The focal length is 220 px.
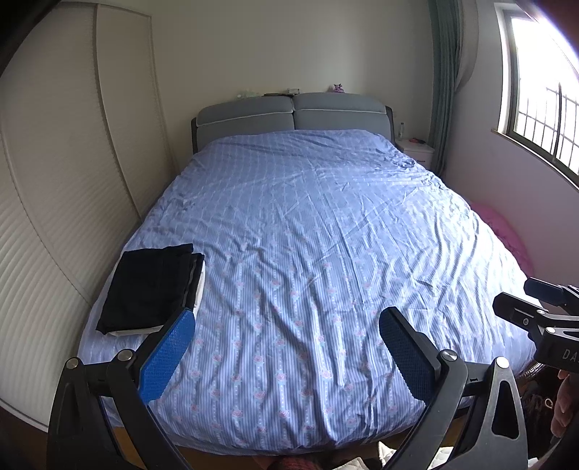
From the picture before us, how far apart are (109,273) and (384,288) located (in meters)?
1.629

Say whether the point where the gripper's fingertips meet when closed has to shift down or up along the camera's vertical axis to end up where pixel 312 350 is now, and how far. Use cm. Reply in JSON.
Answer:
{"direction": "down", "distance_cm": 19.6}

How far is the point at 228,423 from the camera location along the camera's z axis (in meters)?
0.345

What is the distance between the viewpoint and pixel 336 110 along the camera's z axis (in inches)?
63.32

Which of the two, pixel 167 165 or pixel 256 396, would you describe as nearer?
pixel 256 396

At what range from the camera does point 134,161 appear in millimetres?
1443

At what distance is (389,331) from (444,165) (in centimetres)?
243.9

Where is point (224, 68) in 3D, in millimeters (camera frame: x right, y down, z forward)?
(-578, -1677, 1533)

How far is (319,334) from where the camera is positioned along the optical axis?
0.474m

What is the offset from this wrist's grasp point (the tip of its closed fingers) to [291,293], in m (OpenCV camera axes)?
(0.015, 0.089, 0.432)

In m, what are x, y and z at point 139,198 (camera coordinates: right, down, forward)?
(-1.265, -0.412, 1.582)

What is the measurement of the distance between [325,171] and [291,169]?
0.190m

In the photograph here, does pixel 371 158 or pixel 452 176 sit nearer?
pixel 371 158

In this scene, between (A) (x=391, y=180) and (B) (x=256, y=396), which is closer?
(B) (x=256, y=396)

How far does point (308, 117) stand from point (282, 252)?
4.847ft

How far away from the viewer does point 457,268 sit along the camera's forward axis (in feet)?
1.834

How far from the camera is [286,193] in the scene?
3.116 ft

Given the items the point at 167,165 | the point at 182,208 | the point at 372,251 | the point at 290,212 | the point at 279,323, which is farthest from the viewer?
the point at 167,165

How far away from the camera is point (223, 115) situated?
164.9 cm

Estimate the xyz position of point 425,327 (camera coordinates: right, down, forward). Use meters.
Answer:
(0.354, 0.207, 0.455)

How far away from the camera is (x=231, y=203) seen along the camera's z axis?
93.0cm

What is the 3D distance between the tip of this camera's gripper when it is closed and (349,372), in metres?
0.397

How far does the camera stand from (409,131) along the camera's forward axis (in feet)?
6.326

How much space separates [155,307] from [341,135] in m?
1.585

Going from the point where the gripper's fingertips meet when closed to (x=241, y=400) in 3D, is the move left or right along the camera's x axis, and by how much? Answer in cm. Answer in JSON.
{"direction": "left", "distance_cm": 9.3}

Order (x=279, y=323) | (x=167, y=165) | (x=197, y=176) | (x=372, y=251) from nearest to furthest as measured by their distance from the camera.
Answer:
(x=279, y=323), (x=372, y=251), (x=197, y=176), (x=167, y=165)

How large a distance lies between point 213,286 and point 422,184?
110.9 centimetres
